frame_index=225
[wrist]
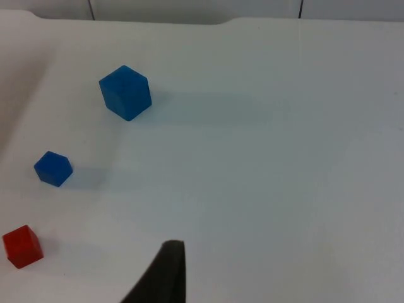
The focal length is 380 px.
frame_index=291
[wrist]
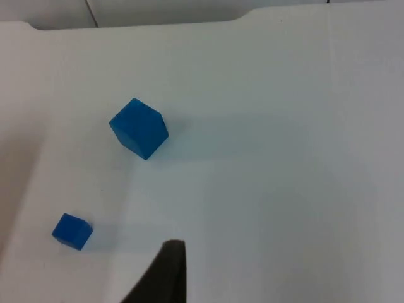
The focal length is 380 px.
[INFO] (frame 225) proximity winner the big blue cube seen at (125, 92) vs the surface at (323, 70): The big blue cube seen at (125, 92).
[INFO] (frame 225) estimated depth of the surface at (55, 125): 21.9 inches.
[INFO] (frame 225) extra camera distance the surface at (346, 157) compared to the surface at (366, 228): 2.6 inches.
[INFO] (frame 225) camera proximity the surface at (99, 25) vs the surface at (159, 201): The surface at (159, 201).
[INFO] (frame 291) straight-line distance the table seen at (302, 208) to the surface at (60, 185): 12.1 inches.
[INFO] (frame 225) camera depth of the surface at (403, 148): 20.0 inches.
